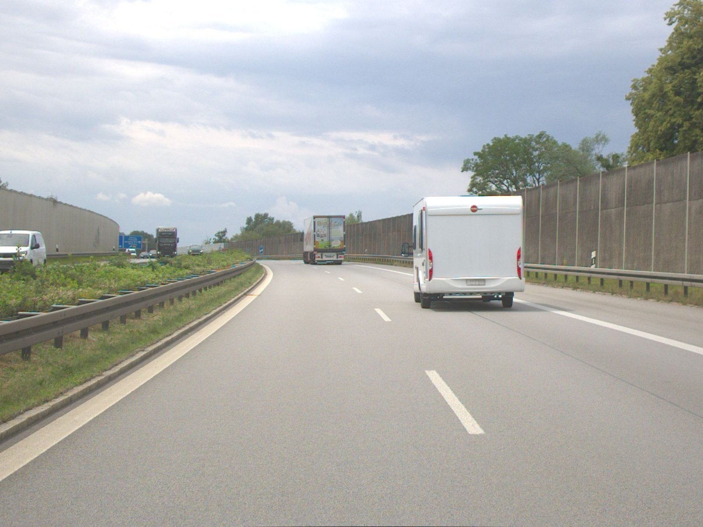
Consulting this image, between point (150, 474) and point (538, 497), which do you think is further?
point (150, 474)

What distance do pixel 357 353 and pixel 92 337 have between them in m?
3.68

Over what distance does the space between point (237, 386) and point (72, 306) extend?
12.2 ft

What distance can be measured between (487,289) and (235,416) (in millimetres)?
20071

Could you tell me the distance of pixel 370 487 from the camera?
945 cm

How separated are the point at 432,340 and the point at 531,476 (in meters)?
13.8

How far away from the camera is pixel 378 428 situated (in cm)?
1250

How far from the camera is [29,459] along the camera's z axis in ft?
35.5

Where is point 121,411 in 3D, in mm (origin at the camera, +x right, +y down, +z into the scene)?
(-2125, 1357, 13963)

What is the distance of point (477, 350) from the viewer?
70.2 feet

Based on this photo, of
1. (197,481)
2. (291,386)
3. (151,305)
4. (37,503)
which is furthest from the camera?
(151,305)

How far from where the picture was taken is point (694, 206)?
151 feet

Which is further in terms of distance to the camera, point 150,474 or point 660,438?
point 660,438

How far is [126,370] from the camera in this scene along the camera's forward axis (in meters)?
17.7

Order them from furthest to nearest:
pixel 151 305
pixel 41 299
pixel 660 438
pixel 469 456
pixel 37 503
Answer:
pixel 151 305, pixel 41 299, pixel 660 438, pixel 469 456, pixel 37 503

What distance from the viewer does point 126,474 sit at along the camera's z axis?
10054 millimetres

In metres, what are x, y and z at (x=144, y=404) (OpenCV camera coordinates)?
(-1.99, 1.35, 14.55)

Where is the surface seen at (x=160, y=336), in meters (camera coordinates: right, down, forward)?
(-2.83, 1.08, 22.39)

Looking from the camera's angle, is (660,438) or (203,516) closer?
(203,516)

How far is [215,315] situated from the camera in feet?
99.4

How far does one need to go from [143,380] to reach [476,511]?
9.10m

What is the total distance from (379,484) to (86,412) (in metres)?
4.99

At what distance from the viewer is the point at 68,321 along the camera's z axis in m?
16.6
